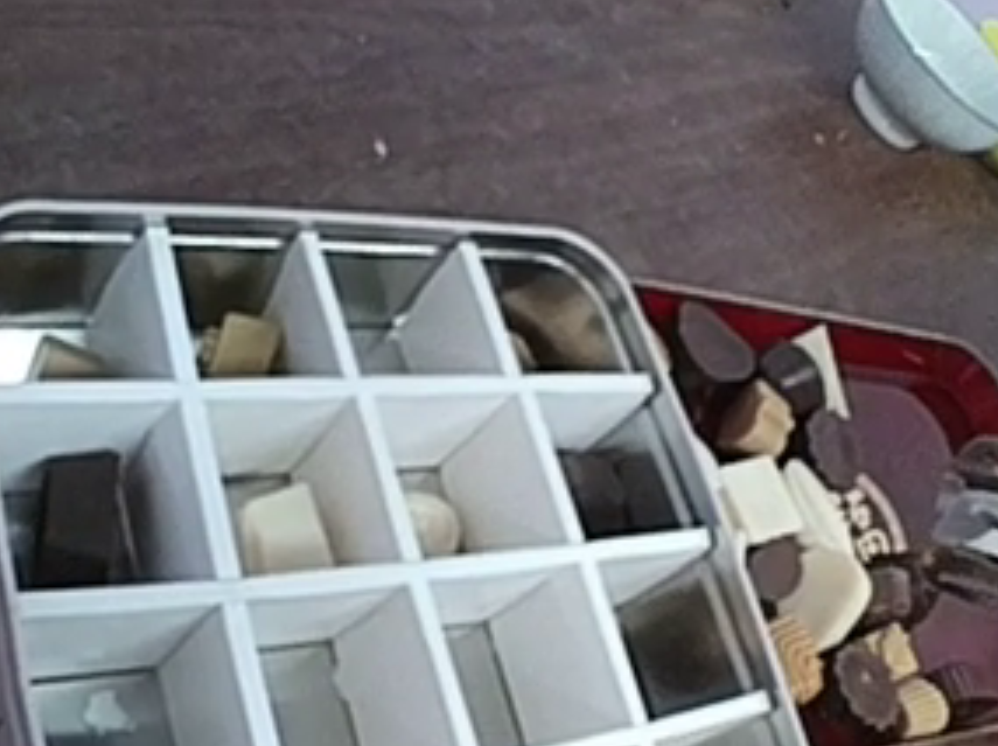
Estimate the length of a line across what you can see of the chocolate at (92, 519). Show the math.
Real size ≈ 1.8 cm
Endpoints: (39, 523), (123, 518)
Apparent size = √((123 − 39)² + (523 − 518)²) = 84 px
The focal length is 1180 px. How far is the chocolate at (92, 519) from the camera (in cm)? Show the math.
Depth = focal length × real size ÷ apparent size = 1180 × 1.8 ÷ 84 = 25.3 cm
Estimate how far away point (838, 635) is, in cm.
35.1
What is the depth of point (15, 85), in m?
0.333
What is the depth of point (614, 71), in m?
0.485
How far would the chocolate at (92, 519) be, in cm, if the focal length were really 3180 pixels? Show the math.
Depth = focal length × real size ÷ apparent size = 3180 × 1.8 ÷ 84 = 68.1 cm
